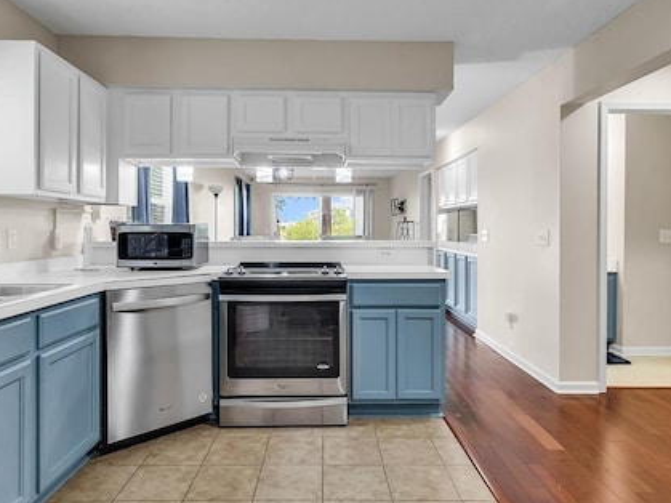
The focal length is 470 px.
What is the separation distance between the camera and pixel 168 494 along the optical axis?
7.04 ft

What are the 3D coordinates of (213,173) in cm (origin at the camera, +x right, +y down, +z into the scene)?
(-171, -109, 642)

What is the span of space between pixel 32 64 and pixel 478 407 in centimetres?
335

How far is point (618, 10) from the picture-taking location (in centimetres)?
275

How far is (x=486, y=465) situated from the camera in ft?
7.98

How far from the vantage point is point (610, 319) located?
181 inches

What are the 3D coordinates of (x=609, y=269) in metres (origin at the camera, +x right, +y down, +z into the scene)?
(2.62, 0.17, 4.54)

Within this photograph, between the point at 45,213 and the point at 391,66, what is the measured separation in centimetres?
250

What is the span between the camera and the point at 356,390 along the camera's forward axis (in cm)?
296

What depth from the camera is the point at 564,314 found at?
3439 millimetres

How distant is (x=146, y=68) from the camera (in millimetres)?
3144

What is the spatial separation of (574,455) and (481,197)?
120 inches

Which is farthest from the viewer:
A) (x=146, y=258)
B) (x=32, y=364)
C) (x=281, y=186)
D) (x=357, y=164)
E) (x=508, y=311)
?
(x=281, y=186)

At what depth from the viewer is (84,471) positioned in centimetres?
233

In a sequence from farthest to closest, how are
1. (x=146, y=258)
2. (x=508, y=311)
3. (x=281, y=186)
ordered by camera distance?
(x=281, y=186) → (x=508, y=311) → (x=146, y=258)

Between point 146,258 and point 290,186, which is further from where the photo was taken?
point 290,186

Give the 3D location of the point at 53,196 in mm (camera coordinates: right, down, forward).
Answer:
(-1567, -309, 2530)

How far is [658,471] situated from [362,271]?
1.85m

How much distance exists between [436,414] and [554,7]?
8.45 feet

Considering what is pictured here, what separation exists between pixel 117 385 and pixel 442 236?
17.9 ft

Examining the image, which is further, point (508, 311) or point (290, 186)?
point (290, 186)

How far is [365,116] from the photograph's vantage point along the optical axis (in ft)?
10.8

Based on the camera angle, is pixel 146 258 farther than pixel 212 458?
Yes
